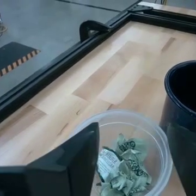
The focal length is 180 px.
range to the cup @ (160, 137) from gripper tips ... 3.9 in.
